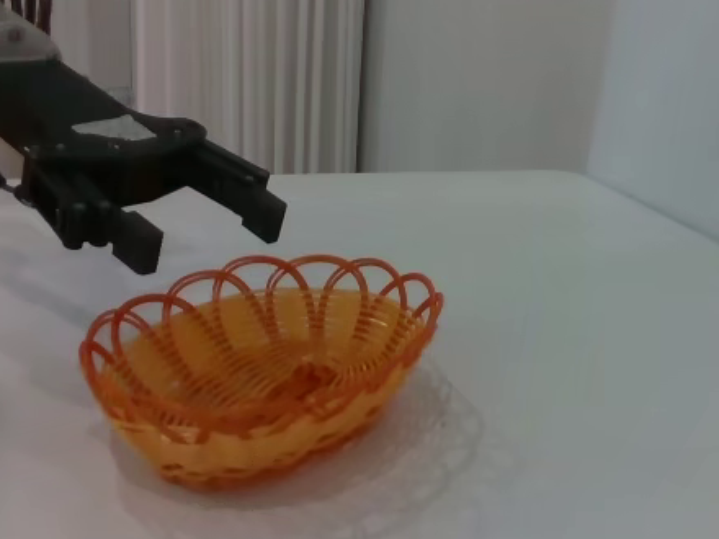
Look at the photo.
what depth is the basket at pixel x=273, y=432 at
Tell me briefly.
Relative to the camera, the basket at pixel x=273, y=432 sits at a depth of 13.7 in.
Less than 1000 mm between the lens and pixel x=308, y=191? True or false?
true
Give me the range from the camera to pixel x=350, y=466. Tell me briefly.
In this image, the depth of pixel x=350, y=466 is roughly 15.3 in.
